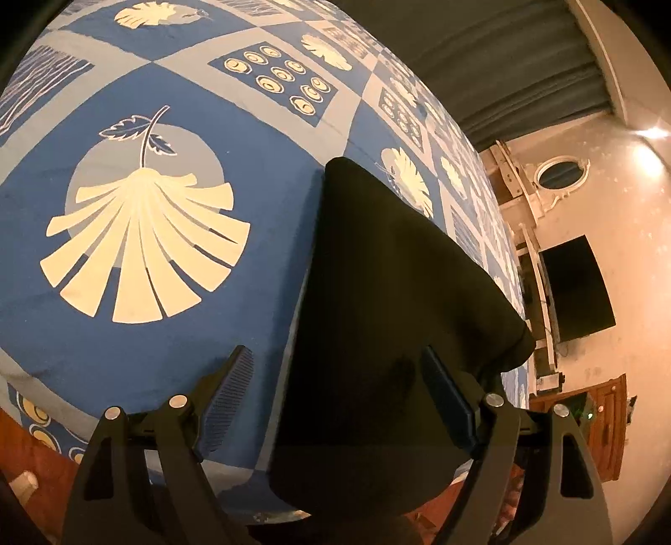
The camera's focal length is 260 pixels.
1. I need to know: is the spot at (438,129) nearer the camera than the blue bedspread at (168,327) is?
no
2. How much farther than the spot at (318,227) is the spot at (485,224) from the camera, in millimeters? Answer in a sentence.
I'd say 476 millimetres.
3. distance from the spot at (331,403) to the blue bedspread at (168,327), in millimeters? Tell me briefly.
Around 95 millimetres.
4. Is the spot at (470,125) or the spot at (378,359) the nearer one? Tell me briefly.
Should be the spot at (378,359).
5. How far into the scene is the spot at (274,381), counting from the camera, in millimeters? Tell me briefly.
135 millimetres or so.
